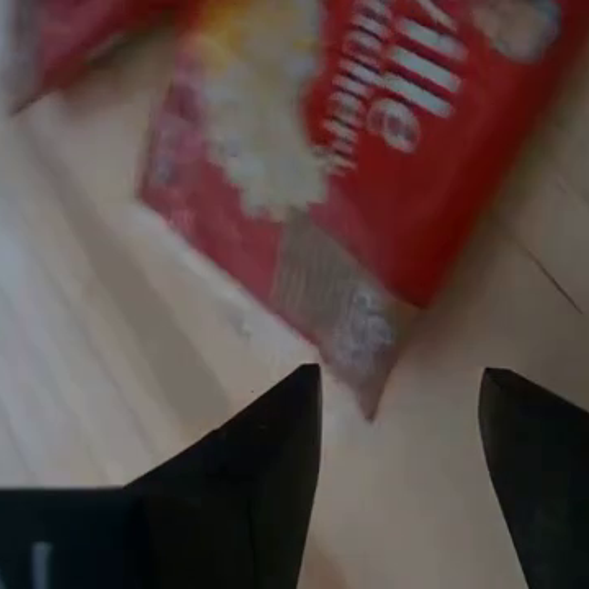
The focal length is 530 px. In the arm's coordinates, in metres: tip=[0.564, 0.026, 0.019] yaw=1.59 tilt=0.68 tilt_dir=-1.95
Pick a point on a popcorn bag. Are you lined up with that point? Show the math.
Popcorn bag: at (352, 107)
Going straight down, the gripper lands at: (438, 380)
Offset right in the image ~ -0.013 m
Offset up in the image ~ 0.059 m
Image right, in the arm's axes = (cos(yaw), sin(yaw)) = (cos(1.59), sin(1.59)) = (-0.019, 1.000)
Image up, in the arm's axes = (-sin(yaw), cos(yaw)) = (-1.000, -0.019)
Move = offset right * image right + offset up * image up = -0.013 * (-0.019, 1.000) + 0.059 * (-1.000, -0.019) = (-0.059, -0.014) m
Target = tip + move = (0.564, 0.026) + (-0.059, -0.014) = (0.505, 0.012) m
Distance to move = sqrt((-0.059)**2 + (-0.014)**2) = 0.061 m
Lined up (within 0.02 m)? 0.061 >= 0.02, so no
